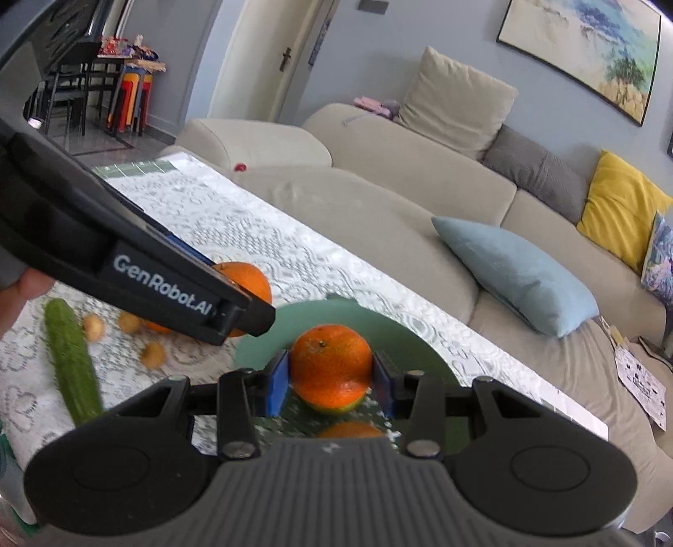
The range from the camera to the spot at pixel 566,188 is 38.3 inches.
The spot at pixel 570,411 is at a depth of 16.1 inches.
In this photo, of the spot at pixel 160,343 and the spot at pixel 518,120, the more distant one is the spot at pixel 518,120.
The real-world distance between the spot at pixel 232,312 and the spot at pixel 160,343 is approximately 9.5 inches.
